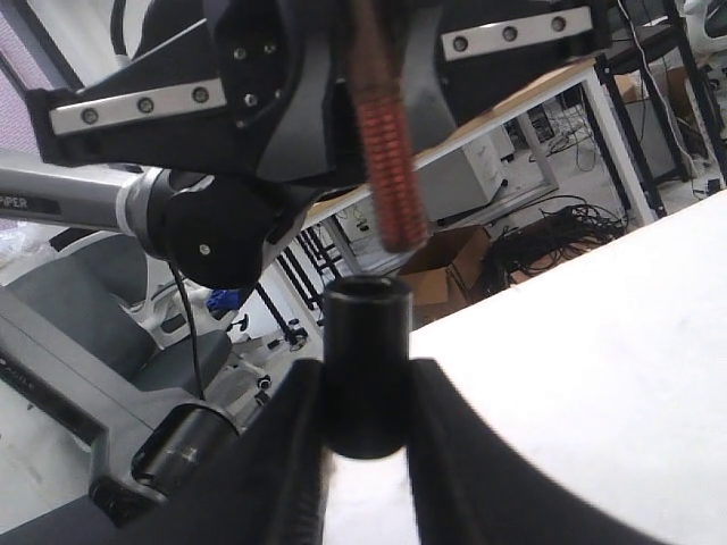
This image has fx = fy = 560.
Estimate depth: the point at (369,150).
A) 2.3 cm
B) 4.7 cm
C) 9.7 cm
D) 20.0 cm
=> C
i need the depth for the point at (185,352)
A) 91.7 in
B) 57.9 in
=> A
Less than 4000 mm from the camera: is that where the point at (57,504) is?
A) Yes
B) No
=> A
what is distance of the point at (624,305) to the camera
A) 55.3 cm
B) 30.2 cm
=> A
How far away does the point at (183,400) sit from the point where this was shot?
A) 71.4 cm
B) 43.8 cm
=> B
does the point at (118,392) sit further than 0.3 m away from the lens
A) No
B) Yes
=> B
